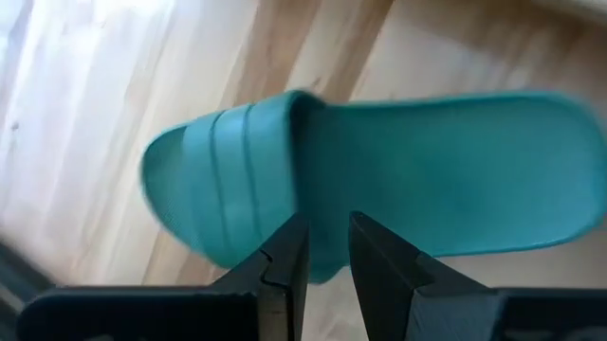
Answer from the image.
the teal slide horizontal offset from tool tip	0.077 meters right
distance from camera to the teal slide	0.161 meters
